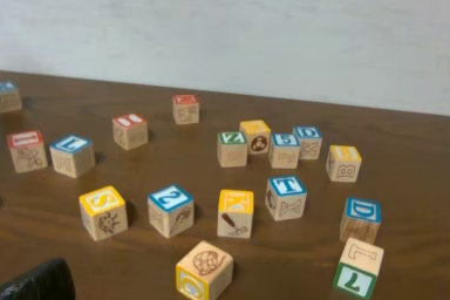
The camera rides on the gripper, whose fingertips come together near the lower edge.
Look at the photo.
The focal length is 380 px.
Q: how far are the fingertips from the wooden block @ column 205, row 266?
about 7.3 in

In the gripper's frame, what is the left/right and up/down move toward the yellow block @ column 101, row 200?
5.3 in to the left, 3.8 in down

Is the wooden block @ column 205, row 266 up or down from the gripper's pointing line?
down

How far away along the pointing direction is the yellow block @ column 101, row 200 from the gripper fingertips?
about 7.8 in

